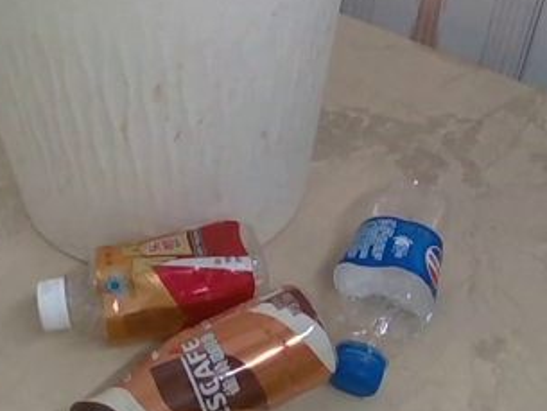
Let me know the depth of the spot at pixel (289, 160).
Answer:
461 millimetres
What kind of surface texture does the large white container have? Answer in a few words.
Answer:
Wavy vertical ridges
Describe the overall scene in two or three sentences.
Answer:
Three plastic bottles lie on a beige, stone-like surface in front of a large white container. One has a blue label and a blue cap, one has a red and gold label and a white cap, and one is wrapped in a brown and cream label. Part of a lighter, striped background is visible in the upper right corner.
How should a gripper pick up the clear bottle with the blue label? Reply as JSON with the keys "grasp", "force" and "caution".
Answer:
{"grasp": "close the jaws across the sides of the bottle's body", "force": "gentle", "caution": "the thin plastic may crumple or roll if squeezed or pushed too hard"}
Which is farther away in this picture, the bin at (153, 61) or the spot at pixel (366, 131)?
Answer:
the spot at pixel (366, 131)
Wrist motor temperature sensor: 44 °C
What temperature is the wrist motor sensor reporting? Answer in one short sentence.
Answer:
The wrist motor sensor reports 44 °C.
